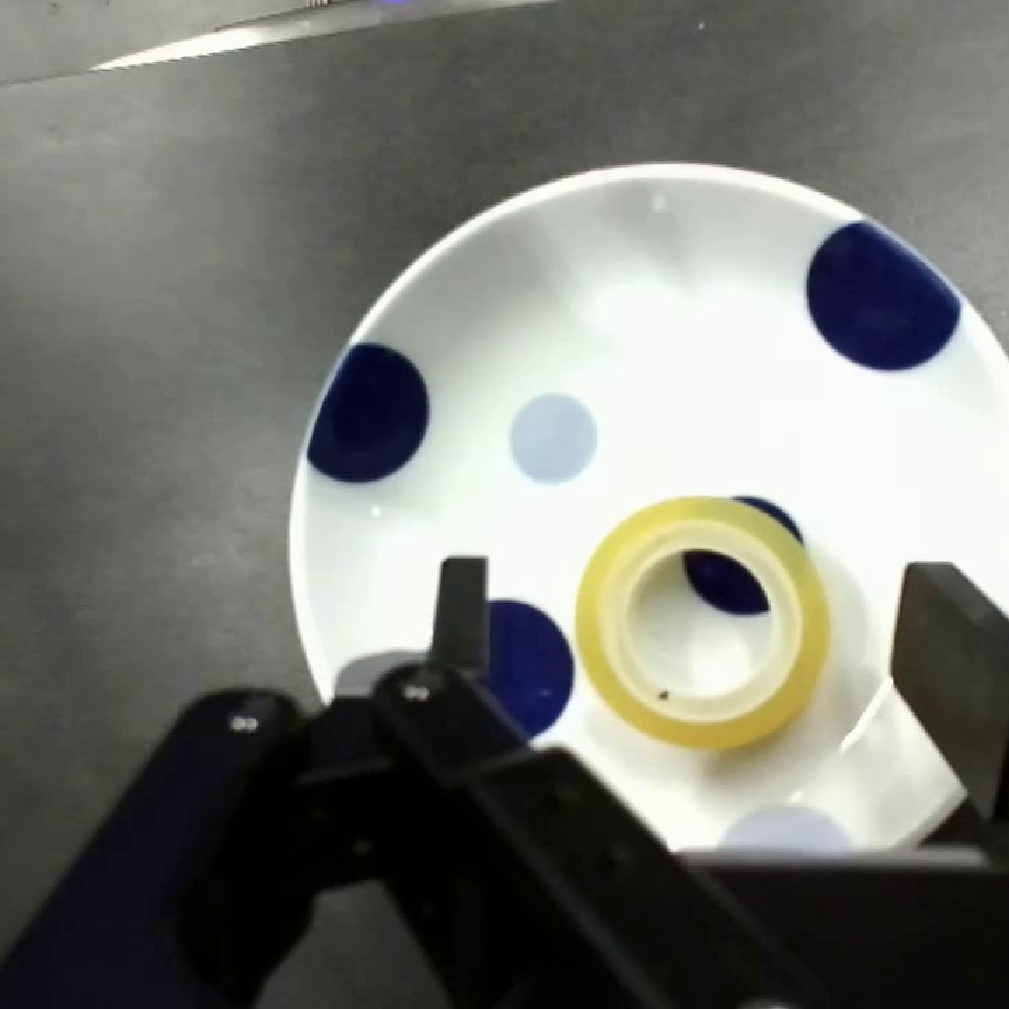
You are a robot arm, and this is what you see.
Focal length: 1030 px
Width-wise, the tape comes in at 47 mm.
